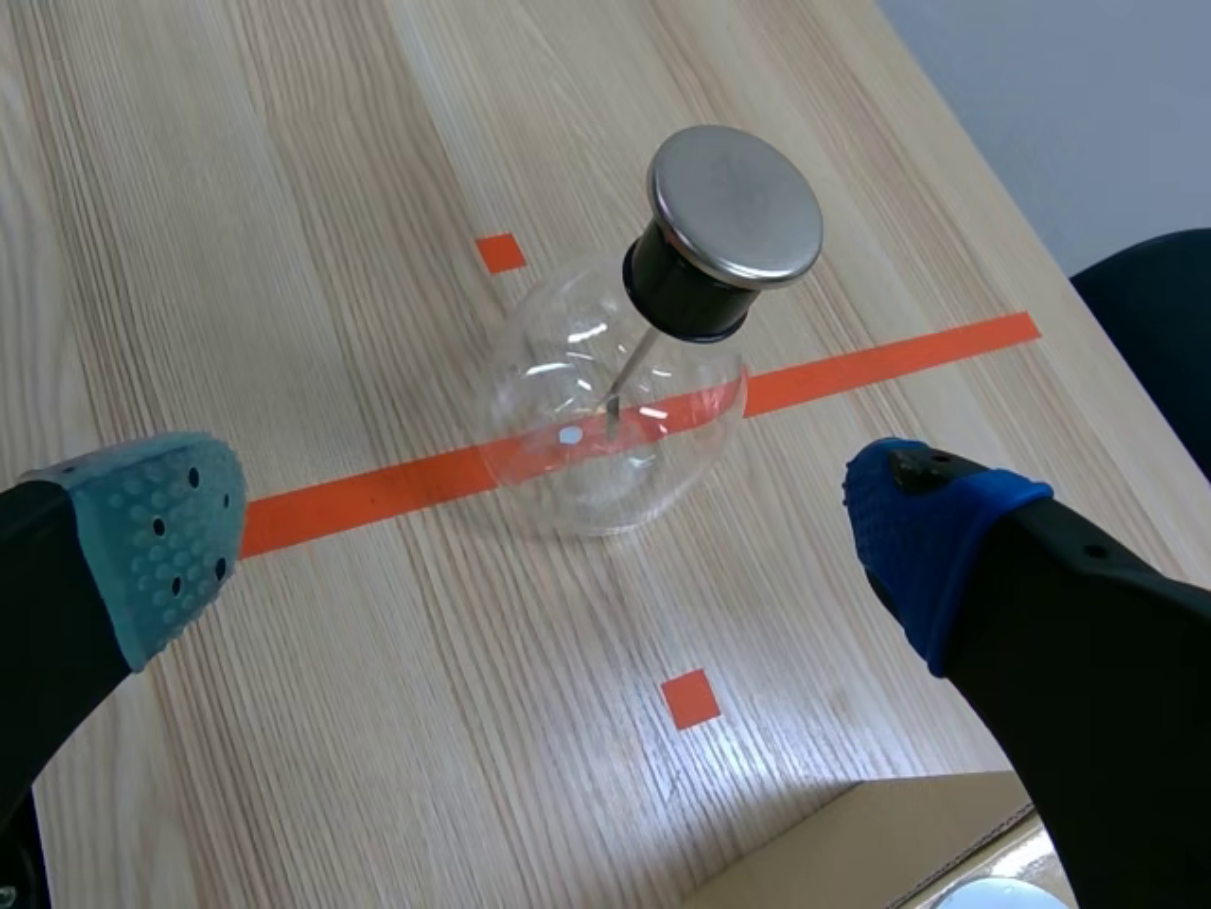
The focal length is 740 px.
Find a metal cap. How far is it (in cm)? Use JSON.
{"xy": [733, 207], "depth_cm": 19.5}
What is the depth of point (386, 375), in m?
0.310
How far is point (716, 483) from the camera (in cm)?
33.5
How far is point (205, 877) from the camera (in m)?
0.222
